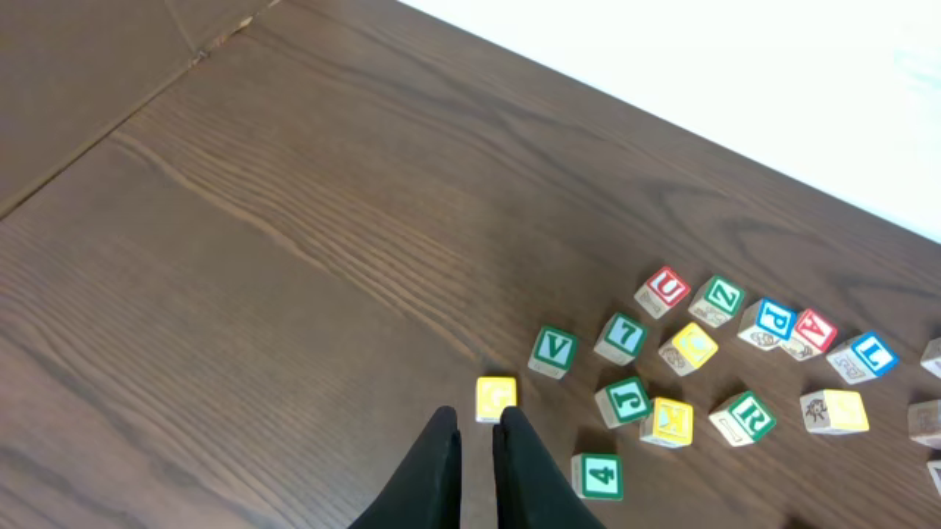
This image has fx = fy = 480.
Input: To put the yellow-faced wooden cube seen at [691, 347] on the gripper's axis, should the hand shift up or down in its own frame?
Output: Down
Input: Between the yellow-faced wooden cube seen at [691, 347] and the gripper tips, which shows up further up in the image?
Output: The yellow-faced wooden cube seen at [691, 347]
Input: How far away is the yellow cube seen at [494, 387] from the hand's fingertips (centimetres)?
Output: Approx. 28.4 cm
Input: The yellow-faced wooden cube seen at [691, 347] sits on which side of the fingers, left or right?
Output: Right
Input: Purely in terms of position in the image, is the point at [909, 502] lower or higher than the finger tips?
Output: Lower
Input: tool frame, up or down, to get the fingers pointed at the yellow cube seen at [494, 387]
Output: Down
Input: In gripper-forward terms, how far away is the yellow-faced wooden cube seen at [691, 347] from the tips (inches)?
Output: Approx. 10.0 in
